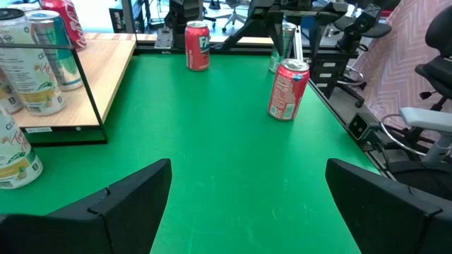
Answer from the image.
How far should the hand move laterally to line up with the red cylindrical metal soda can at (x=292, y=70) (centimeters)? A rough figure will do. right 11
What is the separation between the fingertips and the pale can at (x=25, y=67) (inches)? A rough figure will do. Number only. 16
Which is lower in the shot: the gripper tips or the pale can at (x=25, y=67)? the gripper tips
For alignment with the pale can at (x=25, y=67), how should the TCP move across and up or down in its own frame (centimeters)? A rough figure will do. left 31, up 3
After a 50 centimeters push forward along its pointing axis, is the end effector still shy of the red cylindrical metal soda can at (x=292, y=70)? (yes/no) no
